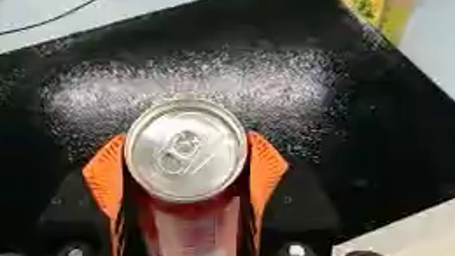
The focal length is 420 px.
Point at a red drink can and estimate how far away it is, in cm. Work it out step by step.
Position in the image: (188, 146)
Endpoints: (142, 192), (240, 192)
Size in pixels = 240 - 142 = 98 px
Physical size ≈ 4.1 cm
Depth = focal length · physical size / size in pixels = 420 · 4.1 / 98 = 17.6 cm
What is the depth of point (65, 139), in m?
0.407
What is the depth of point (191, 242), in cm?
19.7
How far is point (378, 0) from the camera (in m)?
1.474
